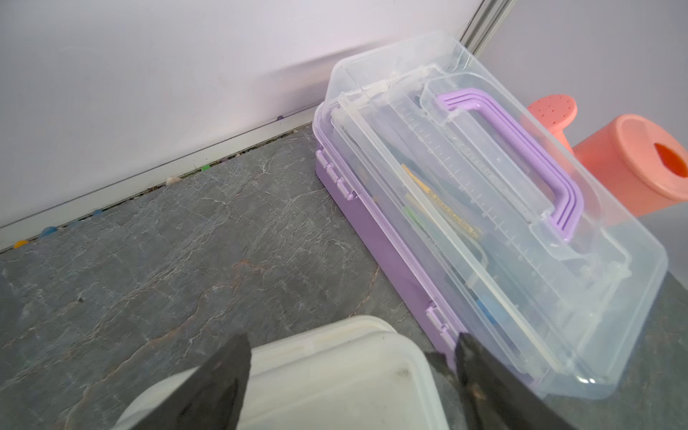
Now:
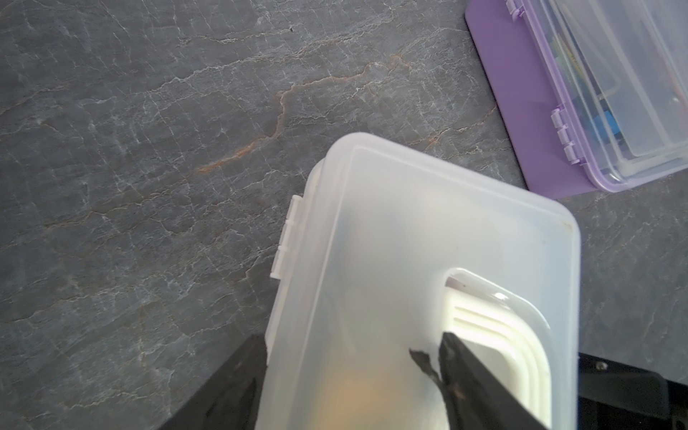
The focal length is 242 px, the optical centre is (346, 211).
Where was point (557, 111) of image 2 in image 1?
[431, 309]
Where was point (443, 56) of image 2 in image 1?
[301, 233]
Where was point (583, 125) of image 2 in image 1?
[464, 324]
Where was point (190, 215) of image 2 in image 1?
out of view
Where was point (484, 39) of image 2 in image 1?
[340, 201]
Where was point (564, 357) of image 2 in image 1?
moved
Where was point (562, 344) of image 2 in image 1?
moved
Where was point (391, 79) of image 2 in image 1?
[239, 299]
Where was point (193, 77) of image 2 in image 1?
out of view
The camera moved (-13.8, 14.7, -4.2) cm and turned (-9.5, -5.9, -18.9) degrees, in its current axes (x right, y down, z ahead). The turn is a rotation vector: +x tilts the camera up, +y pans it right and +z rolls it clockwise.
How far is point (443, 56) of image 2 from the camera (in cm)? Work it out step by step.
In image 1: (301, 233)
Lens distortion: small, but non-square pixels can throw off triangulation
Depth ≈ 29.8 cm
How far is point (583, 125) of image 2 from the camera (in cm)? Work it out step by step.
In image 1: (464, 324)
Lens distortion: small, but non-square pixels can throw off triangulation
Depth ≈ 22.0 cm
